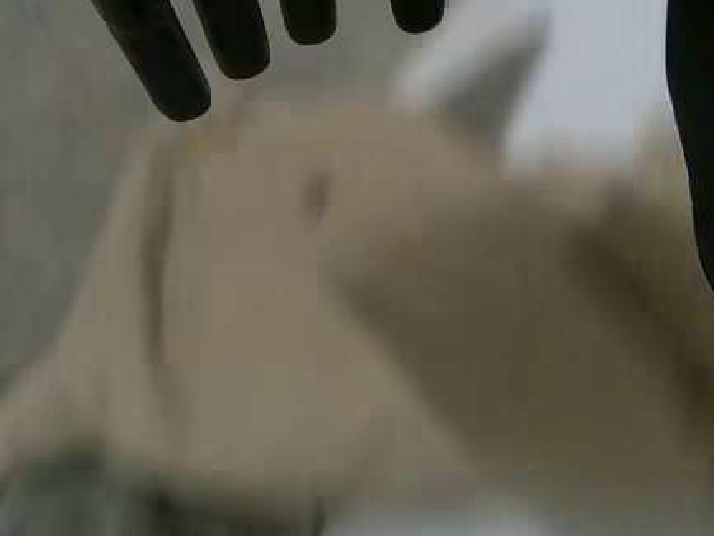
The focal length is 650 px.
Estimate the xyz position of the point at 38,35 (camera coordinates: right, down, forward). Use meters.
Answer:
(-0.242, -0.178, 0.511)

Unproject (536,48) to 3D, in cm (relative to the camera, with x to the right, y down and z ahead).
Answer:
(10.4, -12.7, 36.0)

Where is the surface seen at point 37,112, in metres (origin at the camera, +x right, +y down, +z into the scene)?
(-0.248, -0.122, 0.525)

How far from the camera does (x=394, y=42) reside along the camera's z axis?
58.6 cm

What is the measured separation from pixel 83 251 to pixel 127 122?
11.3cm

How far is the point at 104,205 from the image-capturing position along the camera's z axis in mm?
556

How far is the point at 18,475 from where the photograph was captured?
0.995ft

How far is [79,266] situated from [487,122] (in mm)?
377

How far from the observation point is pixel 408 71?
565 mm

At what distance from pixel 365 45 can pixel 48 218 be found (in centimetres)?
30.4

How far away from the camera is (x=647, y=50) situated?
0.270 metres

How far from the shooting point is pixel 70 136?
53.6 centimetres

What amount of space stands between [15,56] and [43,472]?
13.78 inches

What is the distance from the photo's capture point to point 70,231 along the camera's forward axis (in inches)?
21.84

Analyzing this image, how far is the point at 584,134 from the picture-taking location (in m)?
0.273

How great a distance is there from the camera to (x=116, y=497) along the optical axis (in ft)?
0.891

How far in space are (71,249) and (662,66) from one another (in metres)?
0.477
